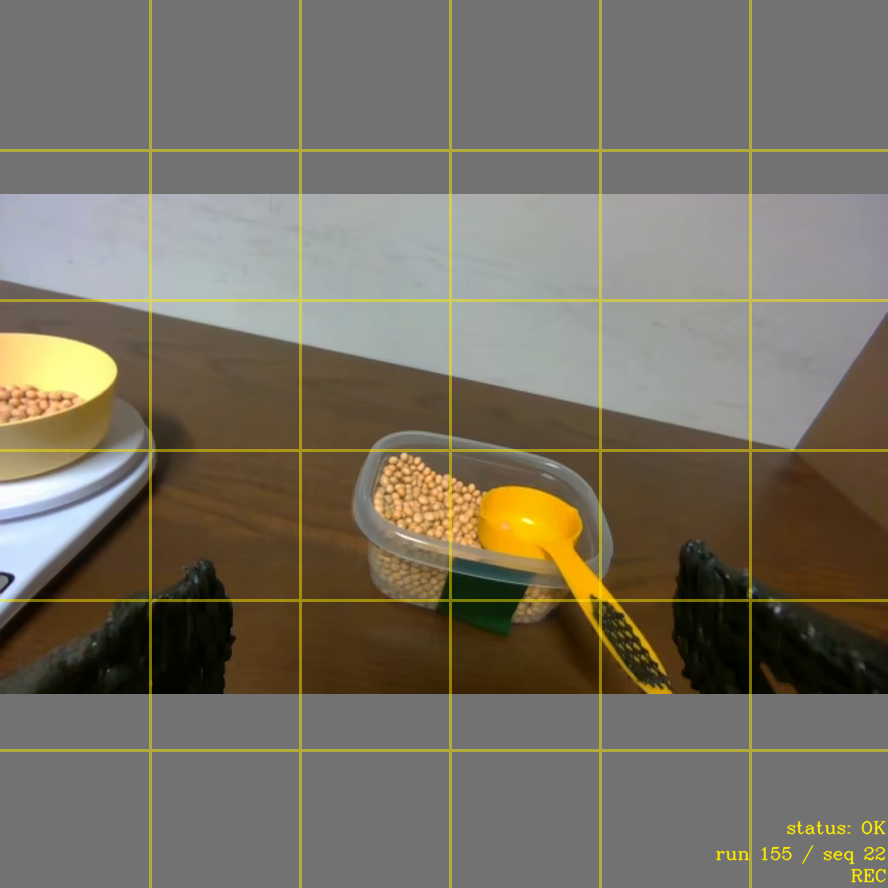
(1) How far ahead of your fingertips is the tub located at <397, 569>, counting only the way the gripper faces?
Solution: About 5.5 inches.
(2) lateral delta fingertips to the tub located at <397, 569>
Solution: 1.0 inches left.
